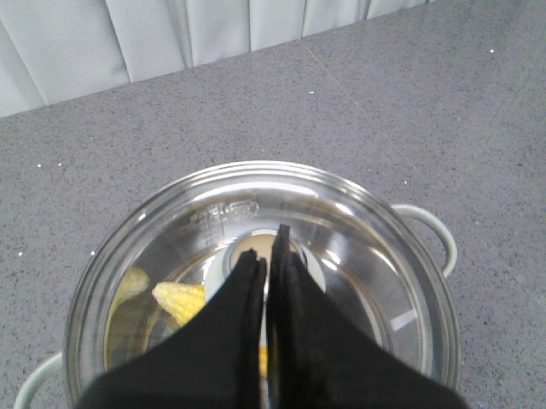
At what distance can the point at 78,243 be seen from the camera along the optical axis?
1.479 feet

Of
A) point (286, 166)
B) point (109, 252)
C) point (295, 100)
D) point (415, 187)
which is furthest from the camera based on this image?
point (295, 100)

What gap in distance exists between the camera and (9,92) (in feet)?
1.789

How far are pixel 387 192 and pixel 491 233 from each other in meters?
0.120

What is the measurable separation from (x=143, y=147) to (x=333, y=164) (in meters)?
0.245

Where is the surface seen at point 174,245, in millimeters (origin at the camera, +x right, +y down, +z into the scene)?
(-80, 48, 337)

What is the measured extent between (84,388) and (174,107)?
0.419 meters

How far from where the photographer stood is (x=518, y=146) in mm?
556

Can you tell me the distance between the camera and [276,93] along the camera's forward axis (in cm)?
61.8

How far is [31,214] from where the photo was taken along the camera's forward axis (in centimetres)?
47.3

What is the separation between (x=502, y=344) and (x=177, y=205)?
12.70 inches

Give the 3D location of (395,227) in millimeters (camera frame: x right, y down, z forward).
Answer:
(88, 31, 304)

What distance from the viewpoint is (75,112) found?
0.579m

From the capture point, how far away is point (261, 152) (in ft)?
1.783

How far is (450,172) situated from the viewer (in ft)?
1.726

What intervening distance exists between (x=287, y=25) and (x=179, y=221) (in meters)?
0.440

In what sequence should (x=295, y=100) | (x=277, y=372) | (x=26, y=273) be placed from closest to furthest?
(x=277, y=372), (x=26, y=273), (x=295, y=100)

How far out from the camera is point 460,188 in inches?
20.05

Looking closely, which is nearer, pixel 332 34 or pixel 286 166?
pixel 286 166

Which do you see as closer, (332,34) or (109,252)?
(109,252)

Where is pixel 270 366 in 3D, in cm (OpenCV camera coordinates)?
(-0.1, 4.6, 10.6)

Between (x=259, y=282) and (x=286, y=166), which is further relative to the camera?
(x=286, y=166)

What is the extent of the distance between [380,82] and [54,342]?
0.536m
